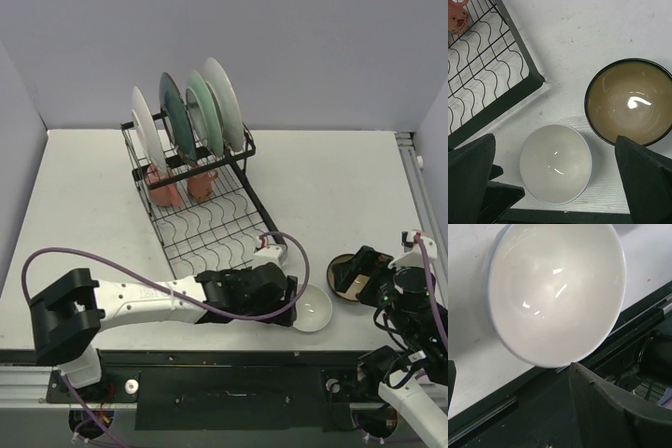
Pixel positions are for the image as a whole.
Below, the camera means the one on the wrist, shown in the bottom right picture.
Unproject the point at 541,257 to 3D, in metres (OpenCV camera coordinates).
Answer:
(-0.018, -0.074, 0.227)

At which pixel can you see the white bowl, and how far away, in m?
(557,286), 0.239 m

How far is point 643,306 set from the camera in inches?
12.95

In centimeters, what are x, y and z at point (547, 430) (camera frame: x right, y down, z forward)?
(-1.6, 11.3, 28.6)

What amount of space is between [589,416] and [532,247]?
165 millimetres

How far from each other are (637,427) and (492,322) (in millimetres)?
108

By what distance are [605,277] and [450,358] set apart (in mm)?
150

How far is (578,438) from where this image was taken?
0.319m

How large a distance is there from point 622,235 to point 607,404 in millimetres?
239

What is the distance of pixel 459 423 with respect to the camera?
221mm

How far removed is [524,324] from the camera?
232 mm

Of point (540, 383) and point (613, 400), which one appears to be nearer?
point (613, 400)

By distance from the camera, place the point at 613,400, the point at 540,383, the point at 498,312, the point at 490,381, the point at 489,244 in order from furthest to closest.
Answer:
the point at 540,383 → the point at 490,381 → the point at 489,244 → the point at 498,312 → the point at 613,400

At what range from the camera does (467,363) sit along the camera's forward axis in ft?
0.688

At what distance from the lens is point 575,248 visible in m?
0.202

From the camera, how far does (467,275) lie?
0.628 ft

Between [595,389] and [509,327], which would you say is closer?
[595,389]

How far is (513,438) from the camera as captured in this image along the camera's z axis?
10.26 inches
